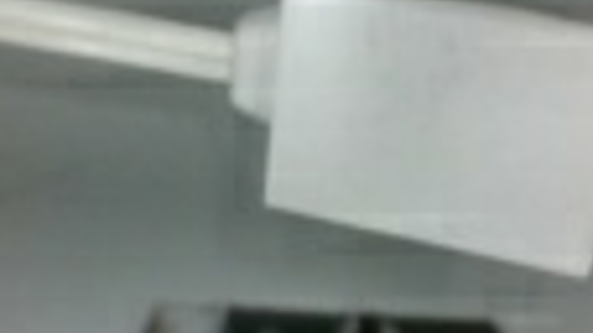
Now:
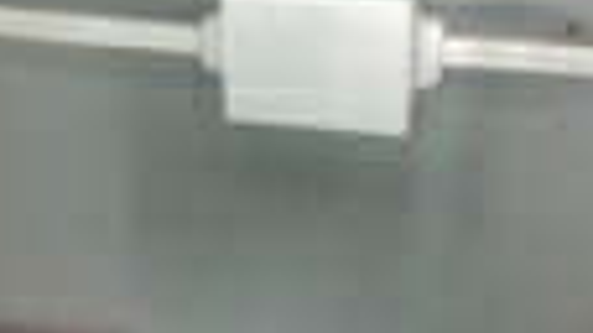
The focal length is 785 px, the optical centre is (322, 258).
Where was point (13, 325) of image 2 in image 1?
out of view
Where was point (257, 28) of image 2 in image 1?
[346, 64]
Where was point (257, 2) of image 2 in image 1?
[352, 17]
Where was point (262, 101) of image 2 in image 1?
[337, 188]
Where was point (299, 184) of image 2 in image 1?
[360, 279]
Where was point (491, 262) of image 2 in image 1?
out of view
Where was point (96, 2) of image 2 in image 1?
out of view
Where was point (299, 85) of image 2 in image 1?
[407, 170]
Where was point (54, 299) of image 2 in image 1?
out of view
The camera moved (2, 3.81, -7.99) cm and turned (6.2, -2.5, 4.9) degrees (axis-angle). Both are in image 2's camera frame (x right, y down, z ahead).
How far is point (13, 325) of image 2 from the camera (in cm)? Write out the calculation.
Same point in image 1: out of view, so can't triangulate
Depth ≈ 23.9 cm
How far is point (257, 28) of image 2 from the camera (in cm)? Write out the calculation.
Same point in image 1: (346, 64)
Lens distortion: small
Without the rotation = (346, 64) rotated by (-6.2, 2.5, -4.9) degrees = (367, 149)
Shift in y = 149 − 28 = 121 px
Pixels from centre = 149 − 258 = -109 px
Depth = (focal length × move down − pixels from centre × move ahead) / shift = (785 × 3.81 − (-109) × (-7.99)) / 121 = (2990.85 − 870.91) / 121 = 2119.94 / 121 = 17.5 cm
